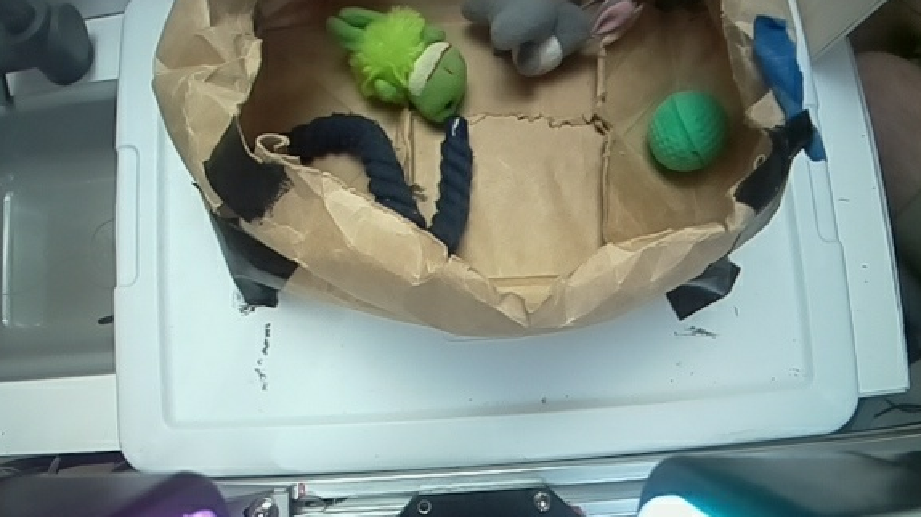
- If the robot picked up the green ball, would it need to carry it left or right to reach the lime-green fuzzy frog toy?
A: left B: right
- A
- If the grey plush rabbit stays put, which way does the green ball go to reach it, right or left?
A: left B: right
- A
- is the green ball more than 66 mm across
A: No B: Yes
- A
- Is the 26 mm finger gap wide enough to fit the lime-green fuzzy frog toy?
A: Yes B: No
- B
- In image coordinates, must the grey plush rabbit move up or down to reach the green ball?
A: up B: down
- B
